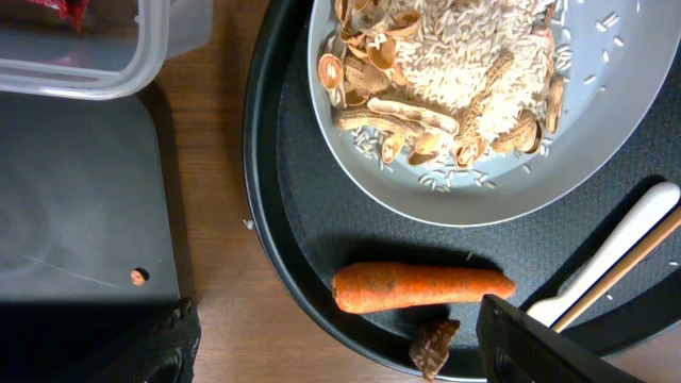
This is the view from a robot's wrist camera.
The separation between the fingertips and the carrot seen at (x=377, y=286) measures 4.9 inches.
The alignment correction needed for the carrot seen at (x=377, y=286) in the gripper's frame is 0.9 inches right and 2.9 inches down.
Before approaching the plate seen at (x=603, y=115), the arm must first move 6.0 inches right and 1.0 inches up.
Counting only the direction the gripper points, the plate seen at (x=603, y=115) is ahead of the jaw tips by 5.0 inches.
